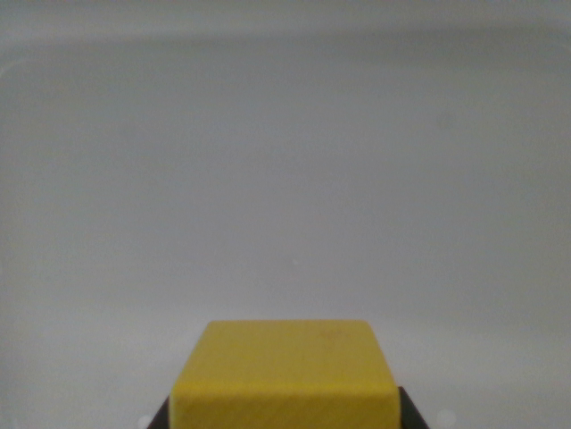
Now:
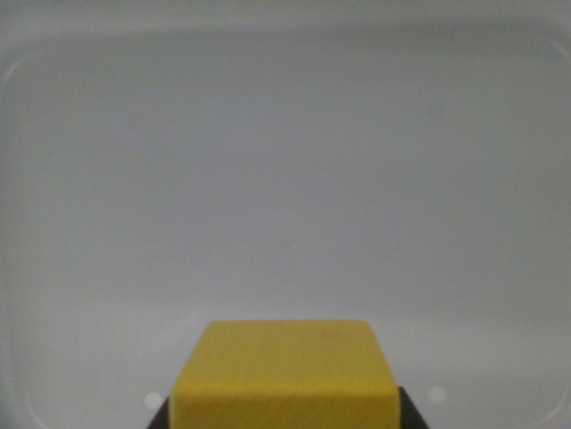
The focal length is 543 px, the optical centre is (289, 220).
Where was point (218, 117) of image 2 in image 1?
[214, 126]
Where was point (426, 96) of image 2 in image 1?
[435, 105]
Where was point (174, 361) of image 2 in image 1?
[167, 384]
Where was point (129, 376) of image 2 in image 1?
[120, 400]
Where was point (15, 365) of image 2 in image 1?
[0, 387]
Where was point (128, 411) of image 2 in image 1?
out of view
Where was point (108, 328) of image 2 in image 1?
[97, 349]
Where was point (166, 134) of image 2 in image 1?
[159, 144]
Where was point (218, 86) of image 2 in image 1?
[214, 93]
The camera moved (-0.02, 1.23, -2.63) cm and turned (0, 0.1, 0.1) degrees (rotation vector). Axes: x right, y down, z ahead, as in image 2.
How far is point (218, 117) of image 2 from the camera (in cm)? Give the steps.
Same point in image 1: (214, 126)
Lens distortion: small
Corrected for the turn = (214, 126) rotated by (0, -0.1, -0.1) degrees = (213, 126)
Shift in y = 126 - 117 = 9 px, too small to triangulate
Depth by eye ≈ 44.7 cm
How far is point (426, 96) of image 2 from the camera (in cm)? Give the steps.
Same point in image 1: (435, 105)
Lens distortion: small
Corrected for the turn = (435, 105) rotated by (0, -0.1, -0.1) degrees = (434, 105)
Shift in y = 105 - 96 = 9 px, too small to triangulate
Depth by eye ≈ 44.1 cm
